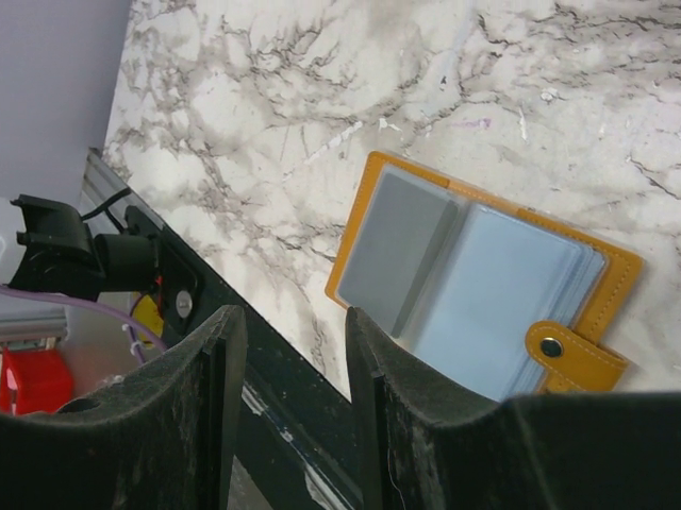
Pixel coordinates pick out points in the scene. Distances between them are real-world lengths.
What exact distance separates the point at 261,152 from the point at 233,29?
0.131 metres

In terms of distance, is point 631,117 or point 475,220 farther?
point 475,220

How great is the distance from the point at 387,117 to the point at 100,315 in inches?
20.79

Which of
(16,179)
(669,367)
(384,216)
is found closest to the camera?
(669,367)

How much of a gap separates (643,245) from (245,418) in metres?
0.313

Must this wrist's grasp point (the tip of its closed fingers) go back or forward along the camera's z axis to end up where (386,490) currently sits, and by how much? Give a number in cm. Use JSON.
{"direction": "back", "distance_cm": 8.2}

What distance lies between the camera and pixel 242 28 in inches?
16.04

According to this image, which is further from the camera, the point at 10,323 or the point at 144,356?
the point at 10,323

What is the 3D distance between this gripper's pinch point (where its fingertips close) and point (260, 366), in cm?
24.8

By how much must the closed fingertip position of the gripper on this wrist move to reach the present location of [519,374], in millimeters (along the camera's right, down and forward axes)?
(100, 37, 75)

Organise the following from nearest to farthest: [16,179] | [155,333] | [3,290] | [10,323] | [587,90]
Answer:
1. [587,90]
2. [3,290]
3. [155,333]
4. [16,179]
5. [10,323]

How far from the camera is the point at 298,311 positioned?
0.349m

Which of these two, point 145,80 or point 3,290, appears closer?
point 3,290

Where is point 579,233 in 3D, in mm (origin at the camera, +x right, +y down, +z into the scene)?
(106, -10, 212)

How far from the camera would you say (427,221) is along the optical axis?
26.0 cm

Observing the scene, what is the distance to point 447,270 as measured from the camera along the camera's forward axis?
0.251m

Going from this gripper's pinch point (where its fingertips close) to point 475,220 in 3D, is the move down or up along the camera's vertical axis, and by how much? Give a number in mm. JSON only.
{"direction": "up", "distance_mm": 37}

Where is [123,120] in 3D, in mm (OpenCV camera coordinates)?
(-288, -179, 593)

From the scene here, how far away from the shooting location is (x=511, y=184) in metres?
0.240

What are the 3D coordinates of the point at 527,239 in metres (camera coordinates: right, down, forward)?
(0.087, -0.007, 0.222)

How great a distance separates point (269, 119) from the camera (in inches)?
14.84

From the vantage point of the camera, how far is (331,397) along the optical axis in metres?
0.324

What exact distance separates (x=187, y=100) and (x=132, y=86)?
161 mm

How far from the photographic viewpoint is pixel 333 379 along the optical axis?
32.1 cm

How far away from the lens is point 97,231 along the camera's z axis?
24.85 inches

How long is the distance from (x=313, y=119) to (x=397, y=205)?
0.369ft

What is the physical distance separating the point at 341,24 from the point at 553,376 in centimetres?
26.2
